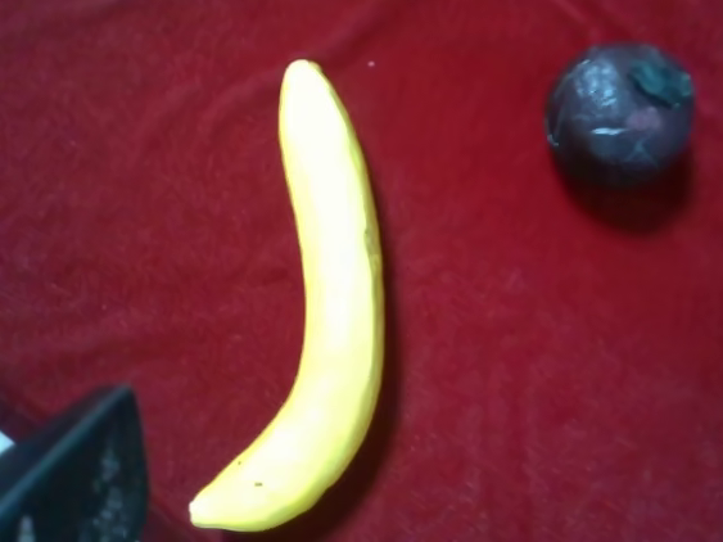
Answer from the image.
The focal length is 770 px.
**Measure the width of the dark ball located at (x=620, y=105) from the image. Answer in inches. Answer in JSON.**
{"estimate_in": 2.2}

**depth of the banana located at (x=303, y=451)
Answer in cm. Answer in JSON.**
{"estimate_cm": 28.9}

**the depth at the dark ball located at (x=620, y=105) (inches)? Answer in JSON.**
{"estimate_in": 11.6}

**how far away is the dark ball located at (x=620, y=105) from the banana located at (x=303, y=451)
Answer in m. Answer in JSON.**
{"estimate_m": 0.177}

